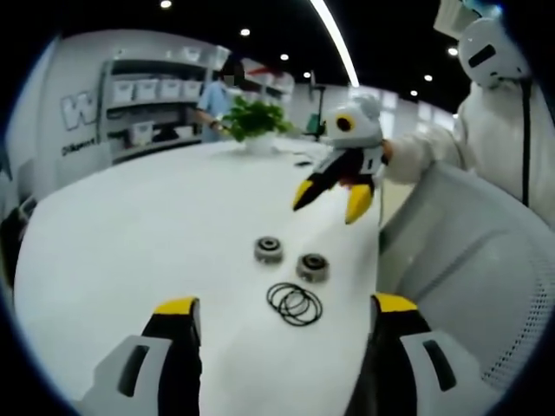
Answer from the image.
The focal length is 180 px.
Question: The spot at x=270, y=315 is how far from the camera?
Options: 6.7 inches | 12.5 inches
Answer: 6.7 inches

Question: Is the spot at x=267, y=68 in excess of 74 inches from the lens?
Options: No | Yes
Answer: Yes

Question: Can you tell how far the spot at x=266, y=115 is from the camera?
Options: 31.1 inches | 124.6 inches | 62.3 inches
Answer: 31.1 inches

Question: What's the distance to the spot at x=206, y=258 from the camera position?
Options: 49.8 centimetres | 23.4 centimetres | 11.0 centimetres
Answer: 23.4 centimetres

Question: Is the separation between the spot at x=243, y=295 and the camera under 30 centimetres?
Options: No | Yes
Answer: Yes

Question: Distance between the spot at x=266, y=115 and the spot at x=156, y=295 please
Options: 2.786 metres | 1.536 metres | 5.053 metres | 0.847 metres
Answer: 0.847 metres

